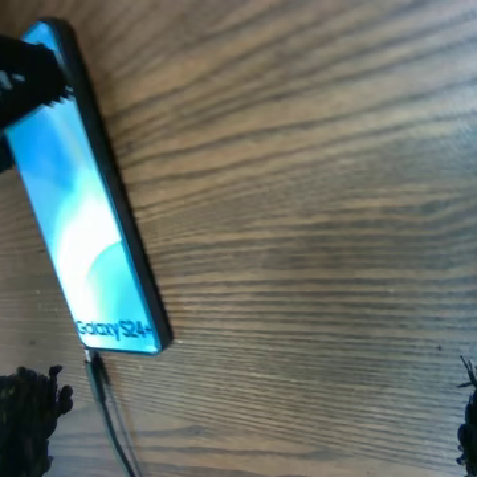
From fingertips to the phone, what's the distance? -> 16.1 centimeters
